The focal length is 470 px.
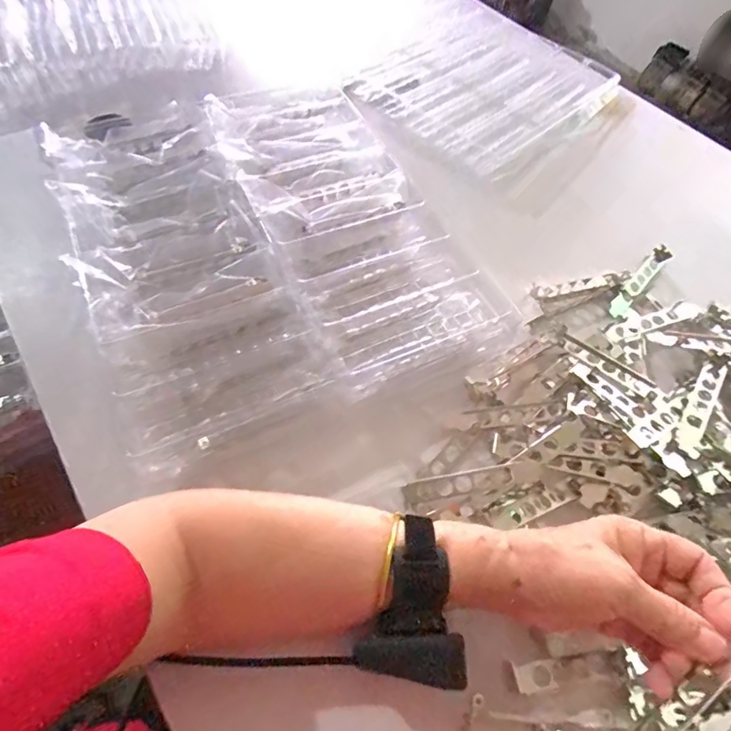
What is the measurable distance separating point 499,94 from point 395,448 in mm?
605

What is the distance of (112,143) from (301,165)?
0.228 m

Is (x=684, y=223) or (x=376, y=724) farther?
(x=684, y=223)

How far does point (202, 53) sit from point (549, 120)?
0.528 metres

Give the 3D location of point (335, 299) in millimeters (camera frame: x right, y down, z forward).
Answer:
(-28, -63, 451)

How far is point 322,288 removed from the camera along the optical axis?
17.63 inches

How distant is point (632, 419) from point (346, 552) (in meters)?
0.278

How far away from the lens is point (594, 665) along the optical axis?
1.105 feet

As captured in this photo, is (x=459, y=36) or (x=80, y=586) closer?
(x=80, y=586)

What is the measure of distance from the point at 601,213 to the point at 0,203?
86.8 centimetres

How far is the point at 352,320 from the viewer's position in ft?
1.425

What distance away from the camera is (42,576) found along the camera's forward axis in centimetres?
23.5

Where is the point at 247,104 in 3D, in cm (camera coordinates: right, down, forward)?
(-14.0, -30.9, 55.7)

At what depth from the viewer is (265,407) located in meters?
0.396

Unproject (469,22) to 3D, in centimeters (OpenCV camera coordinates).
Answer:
(18.6, -61.6, 84.4)

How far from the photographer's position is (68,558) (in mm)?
250

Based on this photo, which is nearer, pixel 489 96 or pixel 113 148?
pixel 113 148

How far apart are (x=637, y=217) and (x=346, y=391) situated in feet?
1.596

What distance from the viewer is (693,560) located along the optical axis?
294mm

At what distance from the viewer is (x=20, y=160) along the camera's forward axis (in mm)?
644

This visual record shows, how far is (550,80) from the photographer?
0.753m

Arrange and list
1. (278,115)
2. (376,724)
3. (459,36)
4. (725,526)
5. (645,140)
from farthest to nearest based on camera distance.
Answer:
(459,36) → (645,140) → (278,115) → (725,526) → (376,724)

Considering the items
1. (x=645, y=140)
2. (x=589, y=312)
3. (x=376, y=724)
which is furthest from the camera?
(x=645, y=140)
